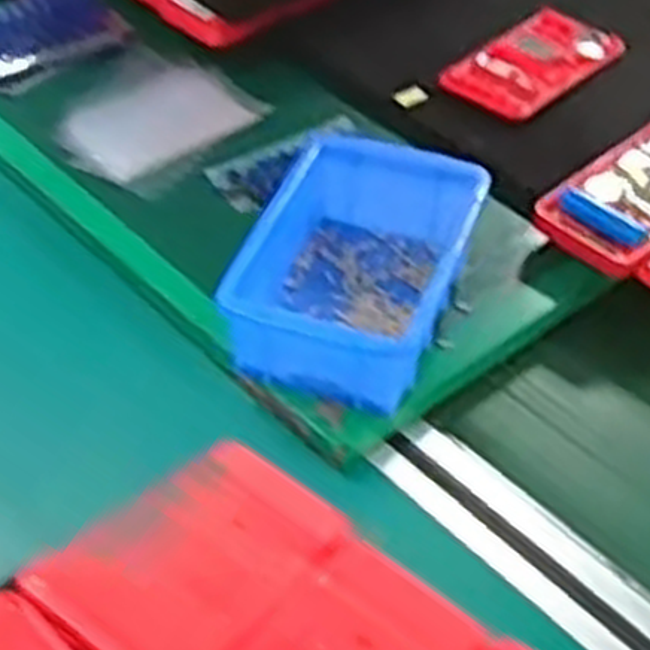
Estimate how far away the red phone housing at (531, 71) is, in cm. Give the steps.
Edge pixels: (437, 84), (624, 45)
Actual span ≈ 12.0 cm
Apparent span = √((624 − 437)² + (84 − 45)²) = 191 px
Focal length ≈ 1140 px
Depth = focal length × actual span / apparent span = 1140 × 12.0 / 191 = 71.6 cm
